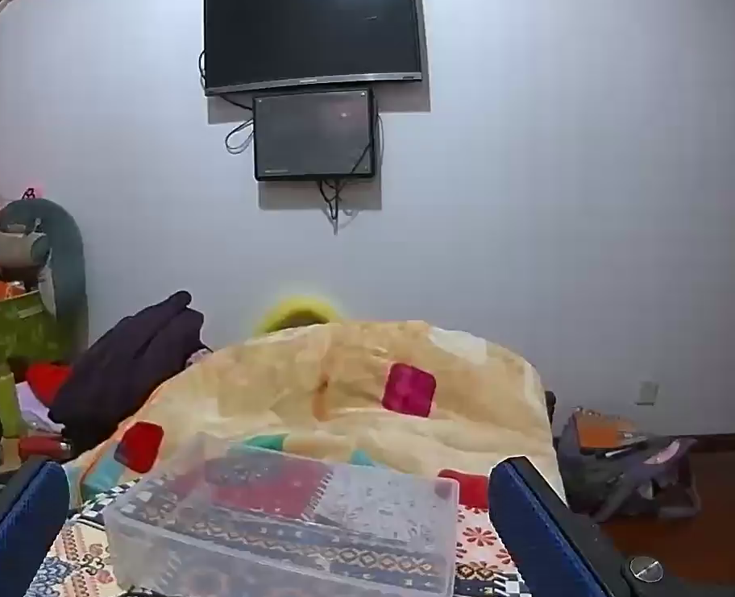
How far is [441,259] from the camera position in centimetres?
165.1

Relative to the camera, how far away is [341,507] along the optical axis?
52.9cm

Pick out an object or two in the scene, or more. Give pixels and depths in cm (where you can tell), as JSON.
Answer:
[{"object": "empty clear plastic box", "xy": [291, 540]}, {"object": "bag", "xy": [629, 467], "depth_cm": 126.6}]

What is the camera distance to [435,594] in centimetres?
27.7

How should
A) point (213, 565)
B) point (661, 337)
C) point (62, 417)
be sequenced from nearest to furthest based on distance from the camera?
point (213, 565) → point (62, 417) → point (661, 337)

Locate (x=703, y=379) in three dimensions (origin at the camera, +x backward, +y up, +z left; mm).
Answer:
(-1621, -287, -1349)

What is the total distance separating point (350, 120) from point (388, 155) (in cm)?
17.5

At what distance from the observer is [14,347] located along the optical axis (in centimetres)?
143.2

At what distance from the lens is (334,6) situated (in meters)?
1.444

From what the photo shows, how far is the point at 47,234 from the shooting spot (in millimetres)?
1629

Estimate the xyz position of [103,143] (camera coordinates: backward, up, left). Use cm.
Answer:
(-168.5, 62.8, 100.3)

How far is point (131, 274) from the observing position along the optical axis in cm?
177.4

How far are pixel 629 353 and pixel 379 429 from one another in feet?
4.279

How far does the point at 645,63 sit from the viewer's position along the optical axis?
143.9 centimetres

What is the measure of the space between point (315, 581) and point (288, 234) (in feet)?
4.852

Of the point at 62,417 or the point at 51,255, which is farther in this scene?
the point at 51,255

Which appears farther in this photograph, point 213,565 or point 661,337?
point 661,337

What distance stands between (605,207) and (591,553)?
1707 mm
